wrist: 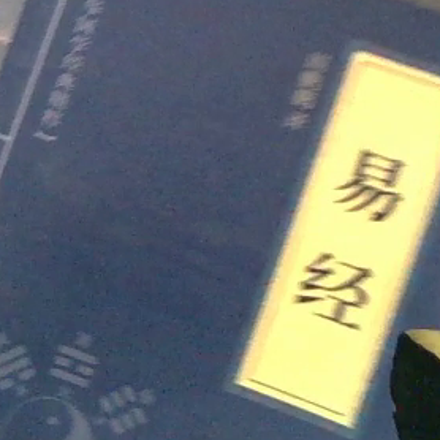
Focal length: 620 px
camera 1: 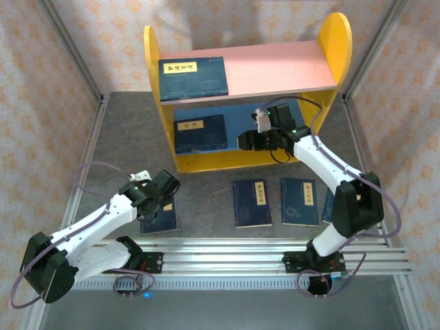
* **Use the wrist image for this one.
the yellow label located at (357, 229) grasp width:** 3.4 centimetres
